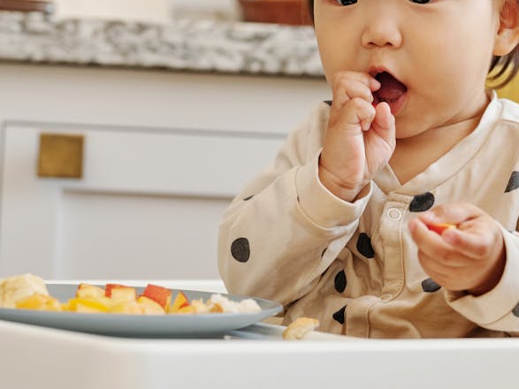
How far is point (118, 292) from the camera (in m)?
1.499
